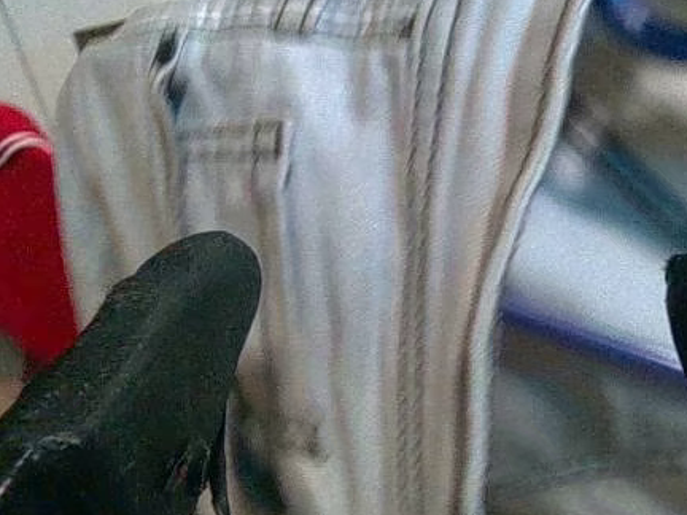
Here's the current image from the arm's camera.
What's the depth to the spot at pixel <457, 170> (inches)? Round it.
5
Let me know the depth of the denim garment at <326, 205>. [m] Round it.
0.13
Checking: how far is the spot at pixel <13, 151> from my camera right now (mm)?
368
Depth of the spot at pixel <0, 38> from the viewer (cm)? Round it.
74
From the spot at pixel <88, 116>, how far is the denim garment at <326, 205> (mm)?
82
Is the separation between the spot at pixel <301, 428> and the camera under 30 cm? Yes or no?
Yes.
